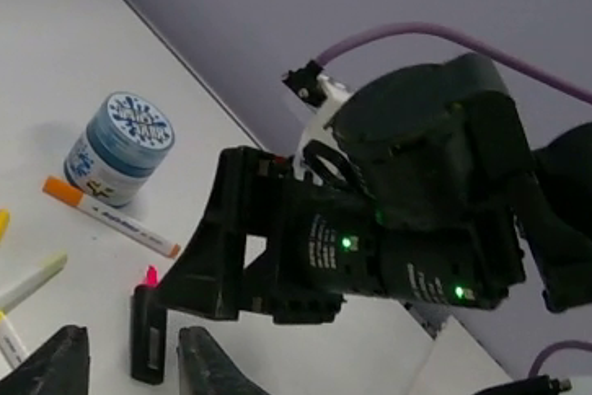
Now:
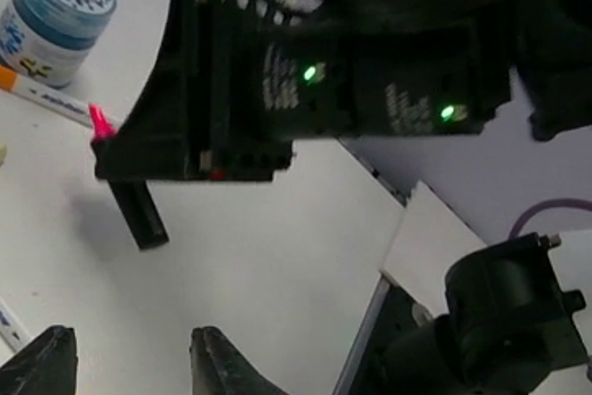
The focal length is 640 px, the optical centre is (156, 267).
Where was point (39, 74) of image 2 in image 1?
[102, 194]
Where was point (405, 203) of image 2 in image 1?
[435, 335]
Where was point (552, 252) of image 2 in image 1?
out of view
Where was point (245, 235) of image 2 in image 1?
[275, 352]
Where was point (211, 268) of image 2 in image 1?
hidden
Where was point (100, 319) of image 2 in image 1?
out of view
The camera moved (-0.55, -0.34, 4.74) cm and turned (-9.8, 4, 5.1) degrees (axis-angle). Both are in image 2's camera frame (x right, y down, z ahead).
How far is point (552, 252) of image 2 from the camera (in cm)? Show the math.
Match in image 1: out of view, so can't triangulate
Depth by eye ≈ 37.9 cm
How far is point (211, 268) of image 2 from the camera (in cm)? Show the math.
Match in image 1: hidden, so can't triangulate
Depth by eye ≈ 45.5 cm
